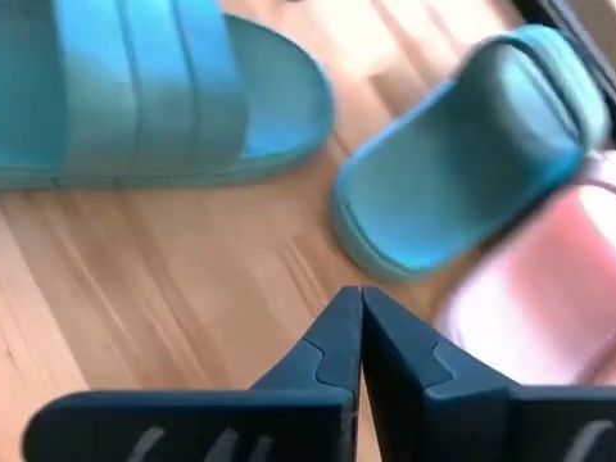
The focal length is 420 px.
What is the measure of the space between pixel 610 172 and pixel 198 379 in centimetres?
26.8

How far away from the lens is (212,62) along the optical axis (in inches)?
7.38

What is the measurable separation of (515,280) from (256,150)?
0.165 meters

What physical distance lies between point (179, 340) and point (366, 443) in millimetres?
107

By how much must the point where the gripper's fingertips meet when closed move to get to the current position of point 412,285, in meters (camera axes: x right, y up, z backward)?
(0.047, -0.013, -0.136)

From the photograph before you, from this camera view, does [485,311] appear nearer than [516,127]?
Yes

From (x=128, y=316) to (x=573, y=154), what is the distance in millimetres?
286

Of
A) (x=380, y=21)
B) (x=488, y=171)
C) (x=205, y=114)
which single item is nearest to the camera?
(x=205, y=114)

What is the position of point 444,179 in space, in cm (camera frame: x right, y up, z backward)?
(8.3, 3.2, -24.9)

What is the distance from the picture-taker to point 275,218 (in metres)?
0.233

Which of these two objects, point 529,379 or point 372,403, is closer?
point 372,403

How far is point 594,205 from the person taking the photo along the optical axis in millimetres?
261

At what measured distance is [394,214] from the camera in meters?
0.231

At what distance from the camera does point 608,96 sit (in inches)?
12.78

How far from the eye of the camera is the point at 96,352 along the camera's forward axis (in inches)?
7.43

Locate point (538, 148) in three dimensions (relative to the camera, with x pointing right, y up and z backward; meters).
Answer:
(0.157, 0.056, -0.275)

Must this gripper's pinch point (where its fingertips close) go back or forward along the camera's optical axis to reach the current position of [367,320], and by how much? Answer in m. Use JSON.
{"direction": "back", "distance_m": 0.023}

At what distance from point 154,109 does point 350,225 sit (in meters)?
0.112

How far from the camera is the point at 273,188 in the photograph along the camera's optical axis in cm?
24.0

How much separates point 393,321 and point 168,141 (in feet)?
0.454

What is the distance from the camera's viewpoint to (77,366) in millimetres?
185

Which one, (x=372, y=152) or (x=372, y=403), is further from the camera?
(x=372, y=152)

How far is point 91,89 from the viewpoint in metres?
0.159

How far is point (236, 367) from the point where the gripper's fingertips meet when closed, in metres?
0.116

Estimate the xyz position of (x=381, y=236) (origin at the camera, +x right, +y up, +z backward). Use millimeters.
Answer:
(40, -3, -225)

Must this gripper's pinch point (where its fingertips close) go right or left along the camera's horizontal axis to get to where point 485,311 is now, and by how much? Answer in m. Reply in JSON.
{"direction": "right", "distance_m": 0.083}

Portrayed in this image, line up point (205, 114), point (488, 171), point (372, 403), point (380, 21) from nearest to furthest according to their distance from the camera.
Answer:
point (372, 403), point (205, 114), point (488, 171), point (380, 21)
